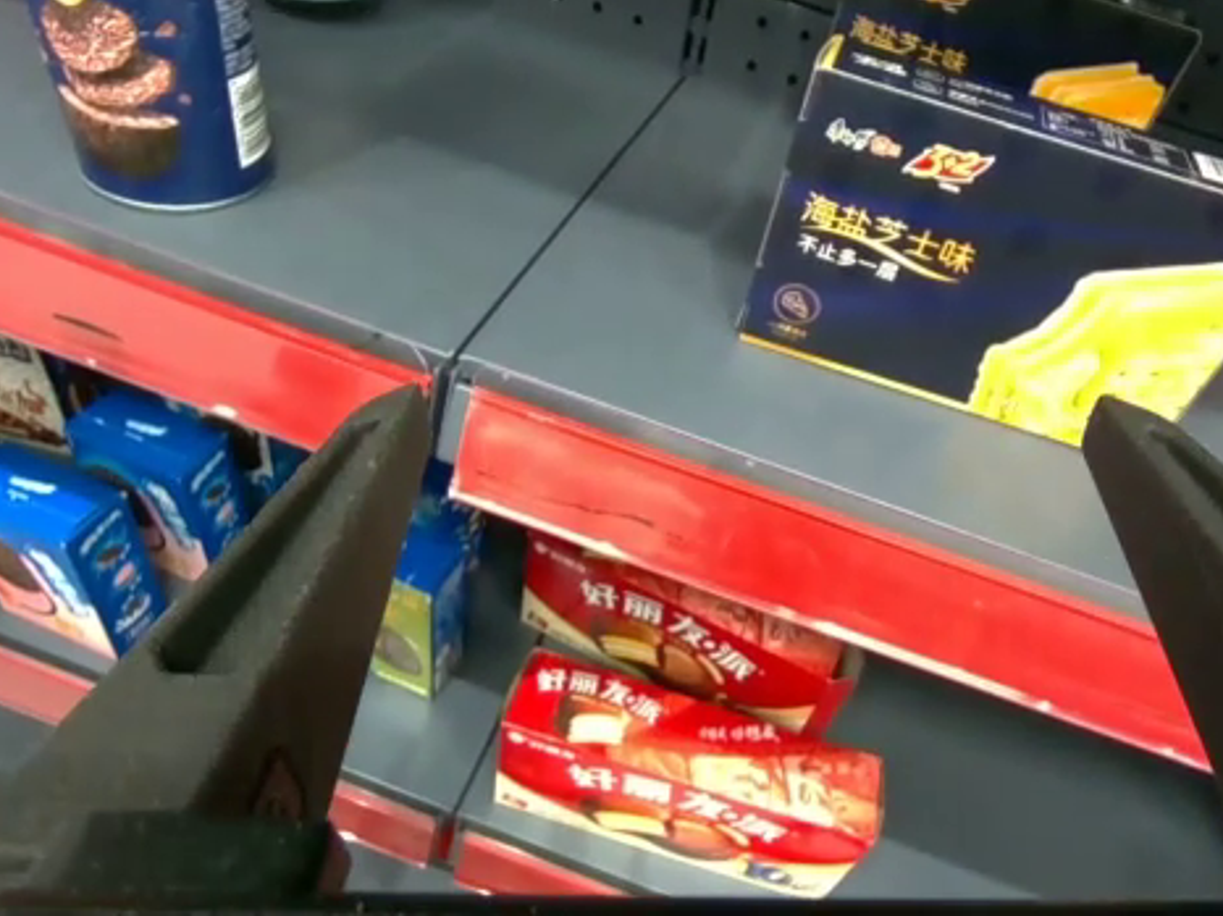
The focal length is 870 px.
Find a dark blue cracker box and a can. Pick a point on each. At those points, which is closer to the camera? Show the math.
Dark blue cracker box: pixel (43, 523), depth: about 53.9 cm
Can: pixel (148, 48), depth: about 28.0 cm
Comparison: 28.0 < 53.9
Closer to the camera: can
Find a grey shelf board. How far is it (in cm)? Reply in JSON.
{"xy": [452, 116], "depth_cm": 41.2}
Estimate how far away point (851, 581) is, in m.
0.29
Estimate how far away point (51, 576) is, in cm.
56.0
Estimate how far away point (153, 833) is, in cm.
6.1
